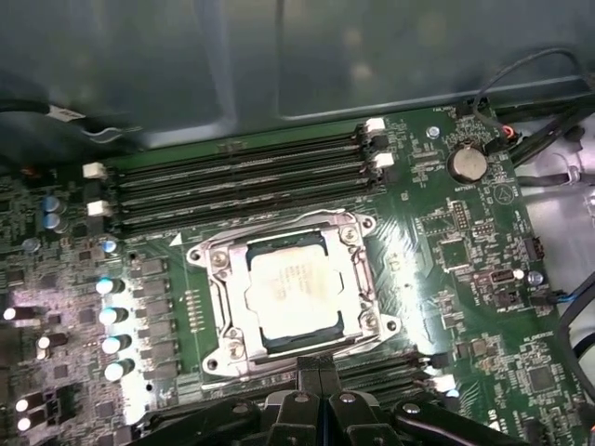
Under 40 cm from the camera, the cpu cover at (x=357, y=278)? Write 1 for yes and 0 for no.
1
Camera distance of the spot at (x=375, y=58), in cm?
The spot at (x=375, y=58) sits about 16.4 cm away.
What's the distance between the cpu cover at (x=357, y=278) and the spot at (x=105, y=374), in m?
Somewhere around 0.131 m.
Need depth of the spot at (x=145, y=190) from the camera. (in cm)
Its depth is about 19.5 cm.
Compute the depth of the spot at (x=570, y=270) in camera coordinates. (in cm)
The depth is 22.4 cm.
